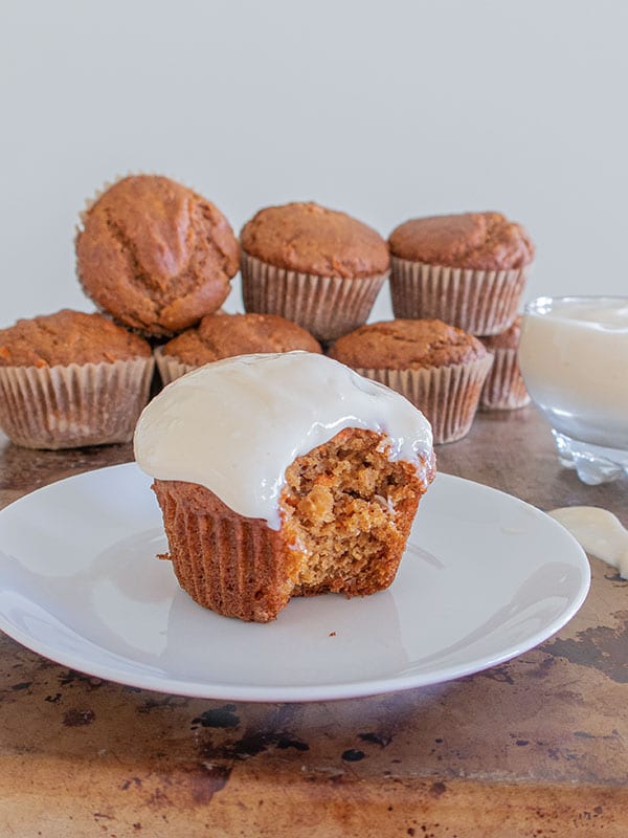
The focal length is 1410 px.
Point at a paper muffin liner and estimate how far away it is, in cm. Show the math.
Pixel: (309, 298)
Edge pixels: (242, 284), (371, 309)
Apparent span = √((371 − 242)² + (309 − 284)²) = 131 px
Real span ≈ 5.7 cm
Depth = focal length × real span ÷ apparent span = 1410 × 5.7 ÷ 131 = 61.4 cm
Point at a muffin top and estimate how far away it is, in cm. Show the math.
Pixel: (156, 255)
Edge pixels: (87, 211), (225, 296)
Apparent span = √((225 − 87)² + (296 − 211)²) = 162 px
Real span ≈ 6.6 cm
Depth = focal length × real span ÷ apparent span = 1410 × 6.6 ÷ 162 = 57.4 cm
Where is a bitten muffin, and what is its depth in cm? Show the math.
Pixel: (284, 480)
Edge pixels: (139, 465), (428, 484)
Apparent span = √((428 − 139)² + (484 − 465)²) = 290 px
Real span ≈ 7.6 cm
Depth = focal length × real span ÷ apparent span = 1410 × 7.6 ÷ 290 = 37.0 cm
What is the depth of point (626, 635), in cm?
38.4
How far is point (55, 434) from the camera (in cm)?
56.7
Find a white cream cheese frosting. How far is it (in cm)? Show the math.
Pixel: (268, 425)
Edge pixels: (134, 440), (419, 411)
Apparent span = √((419 − 134)² + (440 − 411)²) = 286 px
Real span ≈ 7.4 cm
Depth = focal length × real span ÷ apparent span = 1410 × 7.4 ÷ 286 = 36.5 cm
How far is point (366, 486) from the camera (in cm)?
38.1
